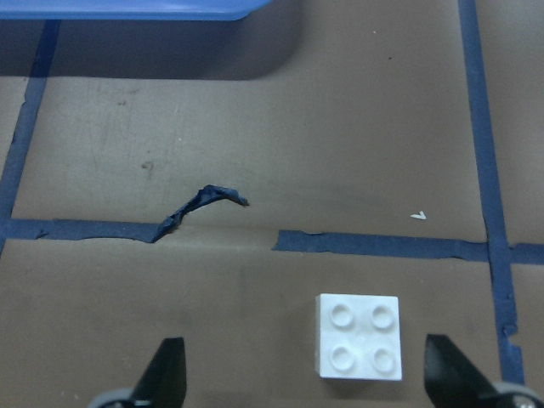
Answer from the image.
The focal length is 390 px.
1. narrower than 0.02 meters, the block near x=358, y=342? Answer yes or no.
No
